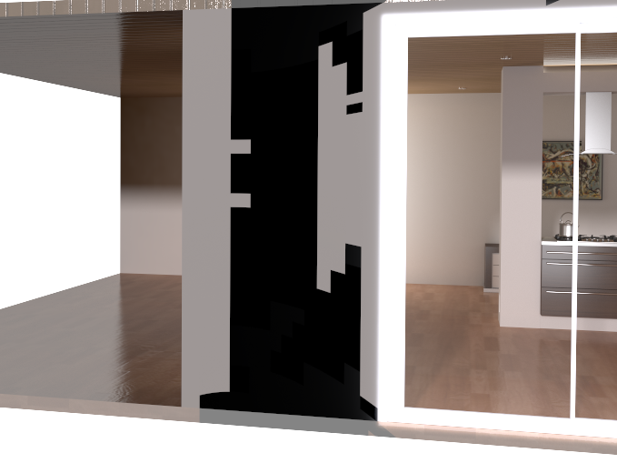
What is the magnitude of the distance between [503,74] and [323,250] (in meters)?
3.99

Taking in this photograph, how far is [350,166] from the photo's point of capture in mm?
5222

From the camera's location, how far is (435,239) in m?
11.5

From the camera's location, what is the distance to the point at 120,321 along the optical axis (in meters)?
8.57

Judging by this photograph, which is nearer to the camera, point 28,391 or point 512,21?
point 512,21

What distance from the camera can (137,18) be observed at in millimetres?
5677

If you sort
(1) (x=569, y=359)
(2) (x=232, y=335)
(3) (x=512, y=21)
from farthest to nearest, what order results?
1. (1) (x=569, y=359)
2. (2) (x=232, y=335)
3. (3) (x=512, y=21)

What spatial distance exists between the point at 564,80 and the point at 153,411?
5295 mm

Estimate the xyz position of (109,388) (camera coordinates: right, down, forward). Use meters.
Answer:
(-1.47, 1.16, 5.99)

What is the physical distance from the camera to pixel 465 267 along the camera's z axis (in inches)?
450

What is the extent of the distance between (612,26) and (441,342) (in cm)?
368

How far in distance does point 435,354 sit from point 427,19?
3.27 meters

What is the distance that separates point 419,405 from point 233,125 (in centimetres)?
231

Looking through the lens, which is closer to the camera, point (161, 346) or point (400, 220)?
point (400, 220)

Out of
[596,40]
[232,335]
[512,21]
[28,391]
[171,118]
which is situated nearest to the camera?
[512,21]

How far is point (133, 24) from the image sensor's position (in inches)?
232

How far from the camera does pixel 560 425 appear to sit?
5.13m

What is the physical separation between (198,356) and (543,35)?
3.64m

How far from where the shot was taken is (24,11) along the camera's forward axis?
5576 millimetres

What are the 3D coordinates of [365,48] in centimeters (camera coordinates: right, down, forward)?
(37, -118, 514)

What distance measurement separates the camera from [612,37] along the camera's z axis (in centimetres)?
646

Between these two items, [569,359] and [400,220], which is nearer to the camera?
[400,220]

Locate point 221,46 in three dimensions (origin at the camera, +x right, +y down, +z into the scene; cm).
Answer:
(-58, -123, 532)
